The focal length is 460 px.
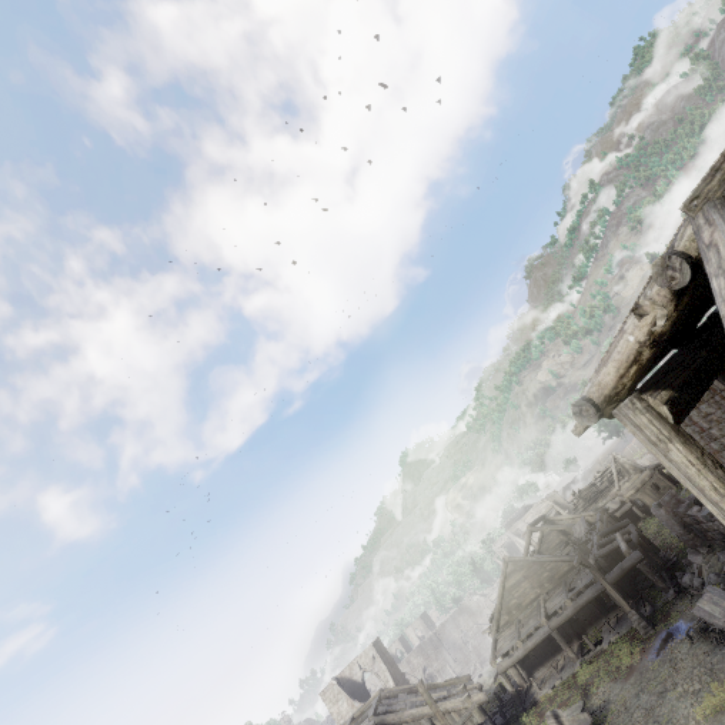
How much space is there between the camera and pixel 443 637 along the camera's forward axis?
7728cm

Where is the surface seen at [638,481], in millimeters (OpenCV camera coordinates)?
(29325, 12546, 47047)

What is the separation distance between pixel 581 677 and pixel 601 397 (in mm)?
27294

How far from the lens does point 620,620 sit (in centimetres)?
2658

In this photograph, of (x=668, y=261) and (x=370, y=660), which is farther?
(x=370, y=660)

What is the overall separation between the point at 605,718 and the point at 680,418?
2235 centimetres

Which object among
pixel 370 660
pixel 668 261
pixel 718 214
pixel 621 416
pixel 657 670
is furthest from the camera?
pixel 370 660

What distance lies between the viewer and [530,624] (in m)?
28.6

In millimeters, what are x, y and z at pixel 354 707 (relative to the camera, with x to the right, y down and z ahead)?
(-527, 31298, 42599)

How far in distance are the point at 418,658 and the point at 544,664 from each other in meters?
56.1

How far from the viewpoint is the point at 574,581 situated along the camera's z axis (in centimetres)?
2836

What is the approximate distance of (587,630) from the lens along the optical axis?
2820 cm

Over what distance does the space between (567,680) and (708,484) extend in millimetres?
28888

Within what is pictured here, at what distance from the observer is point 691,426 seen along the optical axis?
744 inches

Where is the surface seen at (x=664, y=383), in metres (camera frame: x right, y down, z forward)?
(3.40, 0.23, 4.95)

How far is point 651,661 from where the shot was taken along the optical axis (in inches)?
816

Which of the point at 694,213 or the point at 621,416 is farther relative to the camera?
the point at 621,416

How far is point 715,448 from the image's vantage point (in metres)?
18.5

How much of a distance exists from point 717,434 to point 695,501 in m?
9.08

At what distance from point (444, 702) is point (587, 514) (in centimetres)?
2249

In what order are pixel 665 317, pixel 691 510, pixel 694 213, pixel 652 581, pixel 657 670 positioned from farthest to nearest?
pixel 652 581 → pixel 691 510 → pixel 657 670 → pixel 665 317 → pixel 694 213

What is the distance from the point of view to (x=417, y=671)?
249 feet
